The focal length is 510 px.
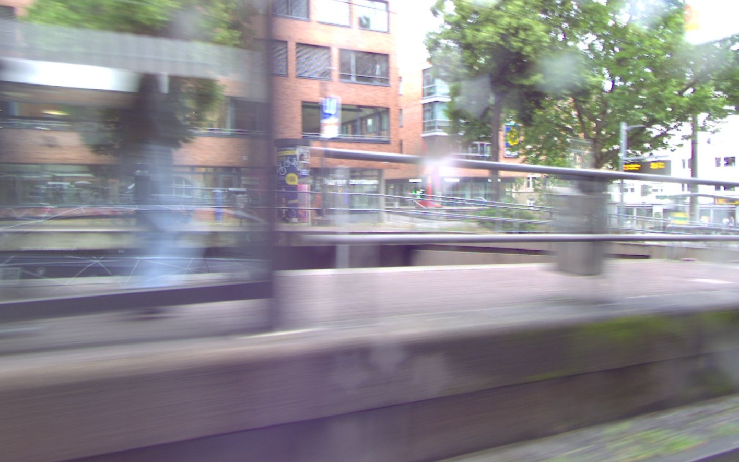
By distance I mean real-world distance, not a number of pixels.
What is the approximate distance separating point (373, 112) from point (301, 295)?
31971mm

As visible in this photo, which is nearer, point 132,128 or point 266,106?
point 266,106

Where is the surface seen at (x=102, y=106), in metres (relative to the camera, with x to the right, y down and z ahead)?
(-1.16, -0.52, 2.14)

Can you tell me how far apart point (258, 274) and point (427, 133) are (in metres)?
49.7

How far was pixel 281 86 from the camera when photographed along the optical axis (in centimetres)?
242

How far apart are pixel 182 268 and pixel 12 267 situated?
2.47 ft

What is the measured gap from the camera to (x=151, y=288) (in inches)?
109

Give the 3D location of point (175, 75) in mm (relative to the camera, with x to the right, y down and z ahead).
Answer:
(-855, -659, 2196)

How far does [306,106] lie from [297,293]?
2896cm

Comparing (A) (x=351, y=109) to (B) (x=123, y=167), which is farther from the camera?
(A) (x=351, y=109)

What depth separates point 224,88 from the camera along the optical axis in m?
2.37

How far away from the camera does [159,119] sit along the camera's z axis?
266cm

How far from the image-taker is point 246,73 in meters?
2.35

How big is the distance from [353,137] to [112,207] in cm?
2966

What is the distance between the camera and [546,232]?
3.90 m

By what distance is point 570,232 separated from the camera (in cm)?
370

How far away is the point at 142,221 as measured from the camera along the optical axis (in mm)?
2839

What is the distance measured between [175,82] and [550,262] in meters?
2.83

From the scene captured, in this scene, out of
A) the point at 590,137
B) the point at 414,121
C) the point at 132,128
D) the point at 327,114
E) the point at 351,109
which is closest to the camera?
the point at 132,128

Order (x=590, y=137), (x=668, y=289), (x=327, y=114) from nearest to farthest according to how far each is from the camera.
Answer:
1. (x=668, y=289)
2. (x=327, y=114)
3. (x=590, y=137)

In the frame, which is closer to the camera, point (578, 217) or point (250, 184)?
point (250, 184)

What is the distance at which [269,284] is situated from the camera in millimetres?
2434

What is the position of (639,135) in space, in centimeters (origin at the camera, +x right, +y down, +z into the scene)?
(1450, -494, 2849)
